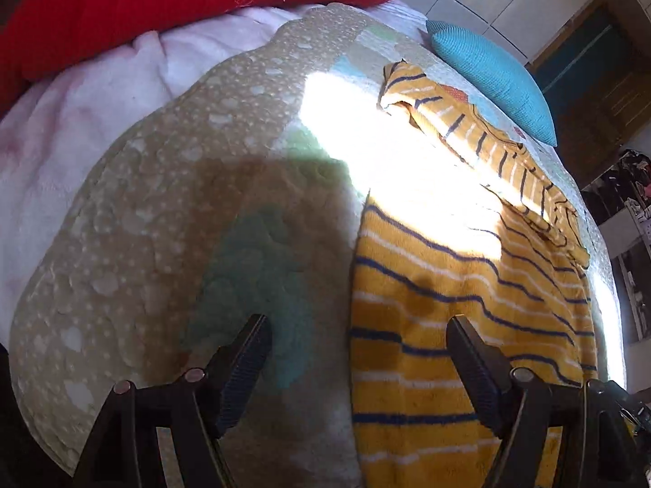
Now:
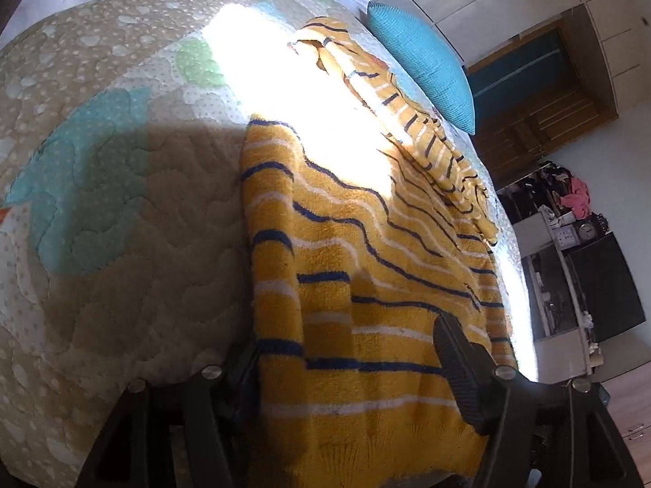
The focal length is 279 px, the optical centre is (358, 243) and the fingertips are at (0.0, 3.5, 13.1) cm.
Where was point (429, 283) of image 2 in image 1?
[532, 329]
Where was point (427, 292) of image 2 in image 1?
[530, 340]
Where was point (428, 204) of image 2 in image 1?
[528, 249]
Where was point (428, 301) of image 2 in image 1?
[531, 351]
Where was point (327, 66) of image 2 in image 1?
[421, 125]
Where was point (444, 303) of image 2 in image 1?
[544, 349]
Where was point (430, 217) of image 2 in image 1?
[531, 263]
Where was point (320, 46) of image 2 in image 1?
[411, 107]
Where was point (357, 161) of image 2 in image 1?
[468, 225]
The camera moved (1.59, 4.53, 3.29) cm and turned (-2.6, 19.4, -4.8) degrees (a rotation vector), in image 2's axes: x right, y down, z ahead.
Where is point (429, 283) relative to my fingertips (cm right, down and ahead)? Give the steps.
Match in image 1: (532, 329)
Lens distortion: too large to triangulate
Depth ≈ 21.1 cm
Right of the camera ≈ 5.5 cm
Down from the camera ≈ 3.1 cm
From the fingertips = (right, down, depth) - fingertips = (5.5, 3.1, 21.1) - (0.0, 3.5, 13.1) = (5.5, -0.4, 8.0) cm
Is that point where the fingertips would close? no
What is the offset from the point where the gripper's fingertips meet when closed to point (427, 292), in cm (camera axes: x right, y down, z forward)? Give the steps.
Match in image 1: (530, 340)
Lens distortion: too large to triangulate
Depth ≈ 20.1 cm
Right of the camera ≈ 5.2 cm
Down from the camera ≈ 3.7 cm
From the fingertips = (right, down, depth) - fingertips = (5.2, 3.7, 20.1) - (0.0, 3.5, 13.1) = (5.2, 0.2, 7.0) cm
Is that point where the fingertips would close? no
